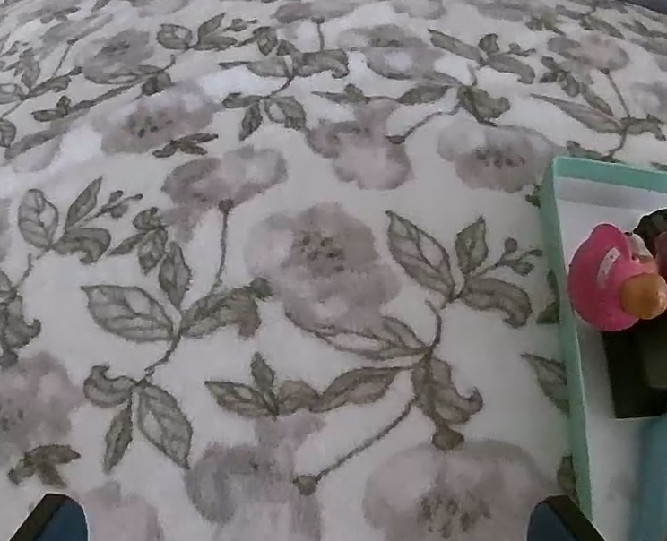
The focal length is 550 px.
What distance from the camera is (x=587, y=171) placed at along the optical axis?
0.872 ft

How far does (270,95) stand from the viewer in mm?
337

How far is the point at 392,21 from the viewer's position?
1.276 ft

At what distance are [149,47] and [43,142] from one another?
0.115 metres

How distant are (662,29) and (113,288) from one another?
500 mm

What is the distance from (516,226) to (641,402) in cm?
11.3

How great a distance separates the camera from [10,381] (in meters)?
0.231

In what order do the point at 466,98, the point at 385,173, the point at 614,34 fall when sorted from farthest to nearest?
the point at 614,34 → the point at 466,98 → the point at 385,173

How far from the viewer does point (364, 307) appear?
0.250 metres

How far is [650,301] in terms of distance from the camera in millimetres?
183

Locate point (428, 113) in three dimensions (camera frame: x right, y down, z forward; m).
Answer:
(0.057, -0.096, 0.323)

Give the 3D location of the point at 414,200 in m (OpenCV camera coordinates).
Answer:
(0.042, -0.037, 0.285)

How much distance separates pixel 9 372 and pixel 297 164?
0.187 m

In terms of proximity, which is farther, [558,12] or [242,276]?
[558,12]

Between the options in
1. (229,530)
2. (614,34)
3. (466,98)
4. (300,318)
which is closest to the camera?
(229,530)

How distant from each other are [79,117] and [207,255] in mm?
163

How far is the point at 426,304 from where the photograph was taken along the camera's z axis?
250 millimetres

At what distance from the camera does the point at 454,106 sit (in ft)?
1.073

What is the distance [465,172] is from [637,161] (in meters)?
0.120

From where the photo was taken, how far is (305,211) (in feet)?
0.927

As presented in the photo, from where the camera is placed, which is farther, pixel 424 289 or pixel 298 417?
pixel 424 289

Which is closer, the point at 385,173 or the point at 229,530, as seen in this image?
the point at 229,530

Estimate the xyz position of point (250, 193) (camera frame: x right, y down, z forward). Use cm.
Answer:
(-4.4, -4.2, 29.1)
